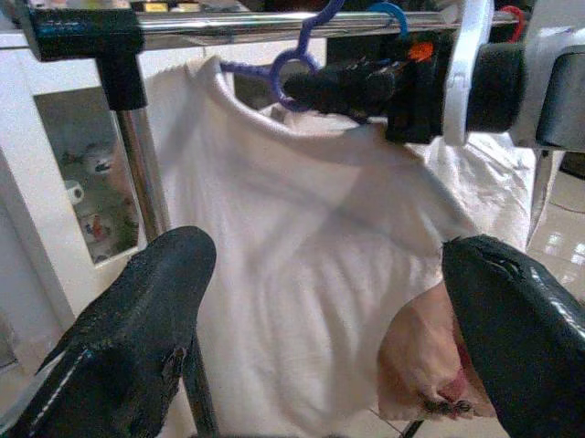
Find out if the shirt at 302,246 is farther than 400 millimeters from the camera
(Y/N)

N

Calculate the distance from the spot at pixel 330,73 to the shirt at 302,246. (Unit: millimeters) Use a full sentence.

The direct distance between the spot at pixel 330,73 and the shirt at 302,246 works out to 139 millimeters.

what is distance of the spot at pixel 332,396 to the camera
(Unit: millimeters) Use a full sentence.

The camera sees the spot at pixel 332,396 at a depth of 350 millimeters.

The spot at pixel 485,254 is how far from the camera? (Unit: millimeters) Use a full sentence.

The depth of the spot at pixel 485,254 is 83 millimeters.

How far apart, point to point, are the spot at pixel 290,215 and the spot at pixel 121,324? (Unit: millimeters) Use a full sentence.

distance from the spot at pixel 290,215 to the spot at pixel 121,324 is roughly 238 millimeters

